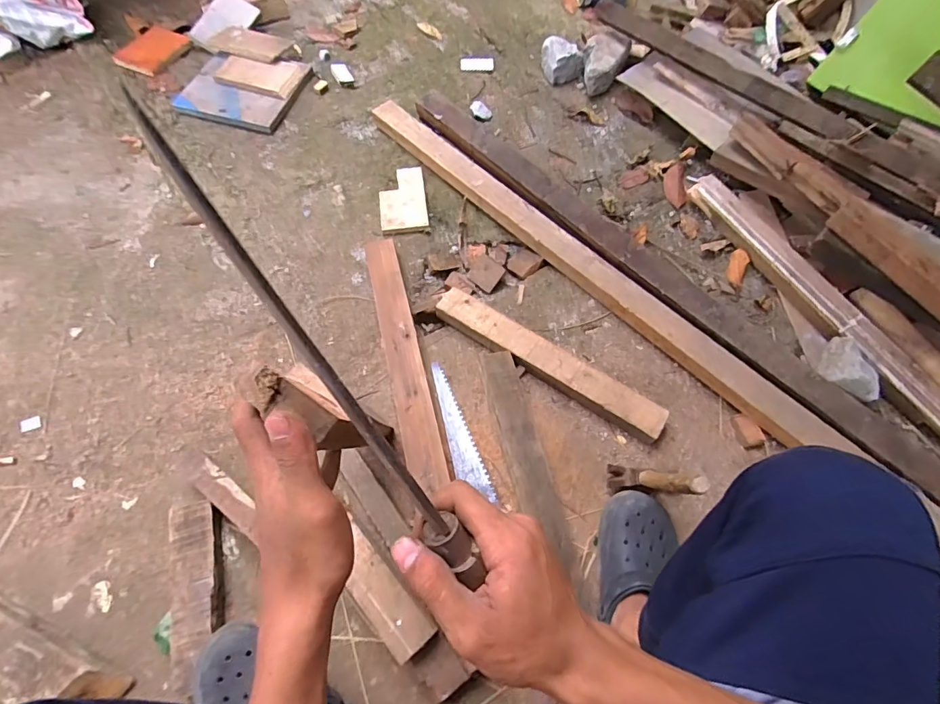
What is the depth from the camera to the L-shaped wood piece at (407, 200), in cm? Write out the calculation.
Edges: (404, 167), (404, 232)
Actual size across the view ≈ 14.1 cm
Size in the image = 232 - 167 = 65 px
Focal length ≈ 480 px
Depth = focal length × actual size / size in the image = 480 × 14.1 / 65 = 104.1 cm
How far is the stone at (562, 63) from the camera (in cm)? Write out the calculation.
Edges: (556, 35), (556, 86)
Actual size across the view ≈ 12.8 cm
Size in the image = 86 - 35 = 51 px
Depth = focal length × actual size / size in the image = 480 × 12.8 / 51 = 120.5 cm
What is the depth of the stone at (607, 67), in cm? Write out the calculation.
Edges: (610, 31), (596, 96)
Actual size across the view ≈ 16.8 cm
Size in the image = √((610 - 596)² + (96 - 31)²) = 66 px
Depth = focal length × actual size / size in the image = 480 × 16.8 / 66 = 122.2 cm
